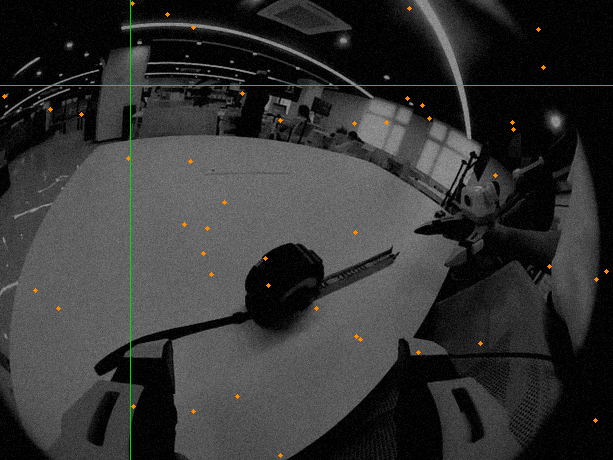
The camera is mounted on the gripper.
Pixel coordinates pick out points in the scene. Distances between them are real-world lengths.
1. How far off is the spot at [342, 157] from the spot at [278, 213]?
1.182 metres
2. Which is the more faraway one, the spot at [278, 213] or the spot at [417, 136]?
the spot at [417, 136]
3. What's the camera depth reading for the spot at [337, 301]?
0.277 metres
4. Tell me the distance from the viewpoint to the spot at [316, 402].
0.155 metres
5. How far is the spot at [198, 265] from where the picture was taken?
0.253 metres
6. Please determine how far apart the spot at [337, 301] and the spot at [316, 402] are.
0.148 metres
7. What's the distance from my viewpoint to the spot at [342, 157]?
1.393 metres
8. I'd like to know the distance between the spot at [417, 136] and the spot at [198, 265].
6.150 metres
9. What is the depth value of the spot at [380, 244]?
0.454 metres
